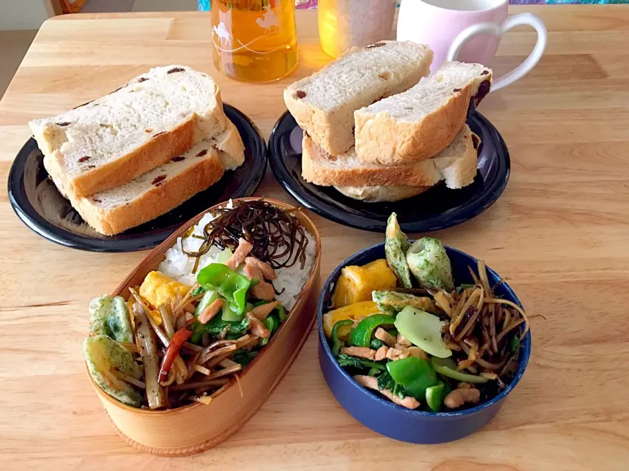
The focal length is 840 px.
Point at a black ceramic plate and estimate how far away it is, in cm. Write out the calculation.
Pixel: (144, 236)
Edges: (18, 214), (262, 175)
Size in pixels = √((262 - 18)² + (214 - 175)²) = 247 px
Actual size ≈ 17.6 cm
Depth = focal length · actual size / size in pixels = 840 · 17.6 / 247 = 59.9 cm
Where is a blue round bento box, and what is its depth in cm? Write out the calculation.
Pixel: (398, 414)
Edges: (337, 267), (461, 437)
Size in pixels = √((461 - 337)² + (437 - 267)²) = 210 px
Actual size ≈ 11.9 cm
Depth = focal length · actual size / size in pixels = 840 · 11.9 / 210 = 47.6 cm
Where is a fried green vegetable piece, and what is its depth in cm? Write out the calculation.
Pixel: (397, 250)
Edges: (391, 212), (404, 287)
Size in pixels = √((404 - 391)² + (287 - 212)²) = 76 px
Actual size ≈ 4.6 cm
Depth = focal length · actual size / size in pixels = 840 · 4.6 / 76 = 50.8 cm
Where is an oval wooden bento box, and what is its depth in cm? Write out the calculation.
Pixel: (228, 403)
Edges: (148, 451), (319, 237)
Size in pixels = √((319 - 148)² + (451 - 237)²) = 274 px
Actual size ≈ 15.5 cm
Depth = focal length · actual size / size in pixels = 840 · 15.5 / 274 = 47.5 cm
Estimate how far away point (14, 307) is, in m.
0.546
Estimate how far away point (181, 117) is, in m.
0.633
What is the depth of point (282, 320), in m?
0.486
